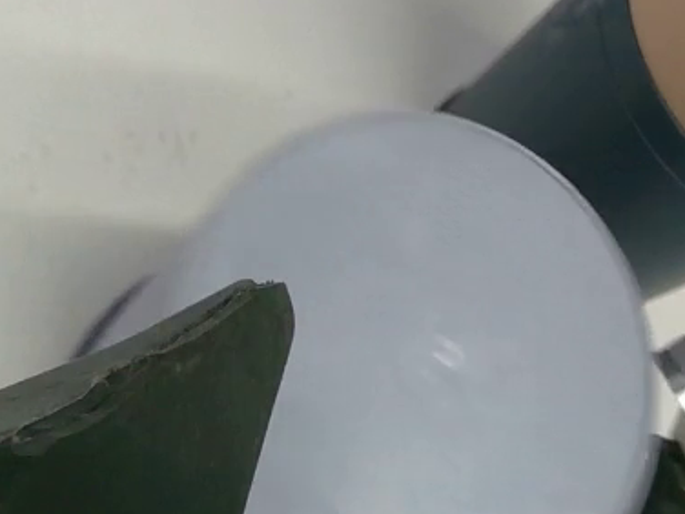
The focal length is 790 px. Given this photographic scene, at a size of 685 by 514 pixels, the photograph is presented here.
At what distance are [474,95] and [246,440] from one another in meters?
0.467

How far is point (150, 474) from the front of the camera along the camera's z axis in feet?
0.341

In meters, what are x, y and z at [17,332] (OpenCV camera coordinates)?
(-0.187, 0.044, 0.514)

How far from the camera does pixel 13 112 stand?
0.551m

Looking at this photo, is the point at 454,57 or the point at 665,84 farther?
the point at 454,57

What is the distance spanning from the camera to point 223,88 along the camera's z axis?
598 millimetres

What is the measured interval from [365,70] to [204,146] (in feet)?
0.483

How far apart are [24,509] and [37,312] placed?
46.5 cm

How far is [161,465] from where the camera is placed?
0.350 ft

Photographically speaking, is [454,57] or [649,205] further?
[454,57]

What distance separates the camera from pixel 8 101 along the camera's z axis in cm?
55.2

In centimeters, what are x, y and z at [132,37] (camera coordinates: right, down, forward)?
(-14.7, -15.5, 58.8)

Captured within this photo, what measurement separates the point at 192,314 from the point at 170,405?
0.071 ft

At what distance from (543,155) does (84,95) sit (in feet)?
1.023

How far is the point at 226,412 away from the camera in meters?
0.127

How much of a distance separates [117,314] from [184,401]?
43.5cm

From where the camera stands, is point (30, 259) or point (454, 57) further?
point (454, 57)

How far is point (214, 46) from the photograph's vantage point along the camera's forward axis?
0.606 metres

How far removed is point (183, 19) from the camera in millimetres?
605

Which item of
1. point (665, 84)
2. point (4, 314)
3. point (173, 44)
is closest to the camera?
point (665, 84)

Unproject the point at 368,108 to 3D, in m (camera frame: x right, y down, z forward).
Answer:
(0.021, -0.117, 0.633)

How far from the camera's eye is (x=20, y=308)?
518 mm

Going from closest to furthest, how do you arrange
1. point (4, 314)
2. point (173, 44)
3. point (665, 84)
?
point (665, 84)
point (4, 314)
point (173, 44)
